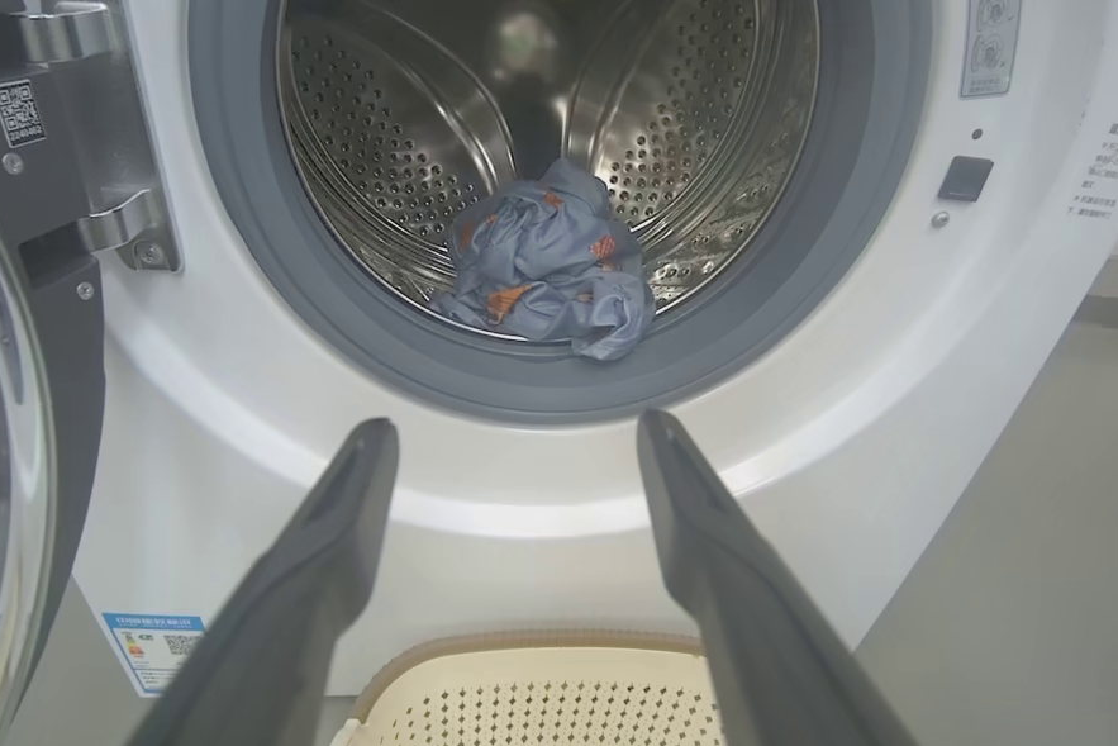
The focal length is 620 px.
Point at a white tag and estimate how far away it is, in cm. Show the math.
Position in the image: (18, 114)
Opposite edges: (9, 83), (27, 144)
Size in the image = sqrt((27 - 9)^2 + (144 - 83)^2) = 64 px
Actual size: about 2.0 cm
Depth = focal length * actual size / size in the image = 620 * 2.0 / 64 = 19.4 cm
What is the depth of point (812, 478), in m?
0.374
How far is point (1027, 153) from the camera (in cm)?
28.5
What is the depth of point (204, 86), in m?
0.251
